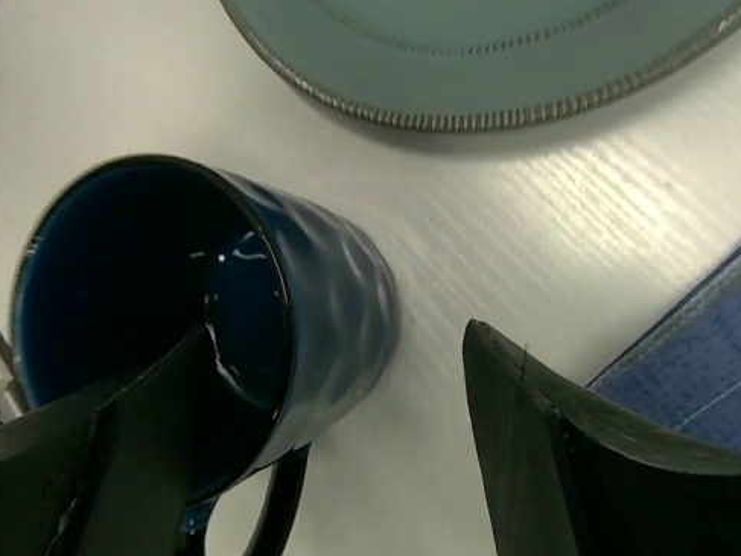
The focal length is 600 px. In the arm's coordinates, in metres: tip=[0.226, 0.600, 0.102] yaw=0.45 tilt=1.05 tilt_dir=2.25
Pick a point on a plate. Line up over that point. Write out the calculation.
Plate: at (422, 9)
Going straight down, the gripper lands at: (337, 336)
Gap right in the image ~ 0.010 m
Gap up in the image ~ 0.112 m
Image right, in the arm's axes = (cos(yaw), sin(yaw)) = (cos(0.45), sin(0.45)) = (0.900, 0.435)
Image up, in the arm's axes = (-sin(yaw), cos(yaw)) = (-0.435, 0.900)
Move = gap right * image right + gap up * image up = 0.010 * (0.900, 0.435) + 0.112 * (-0.435, 0.900) = (-0.040, 0.105) m
New position = tip + move = (0.226, 0.600) + (-0.040, 0.105) = (0.186, 0.705) m
Length of the move = sqrt((-0.040)**2 + 0.105**2) = 0.112 m
Already lined up (within 0.02 m)? 0.112 >= 0.02, so no
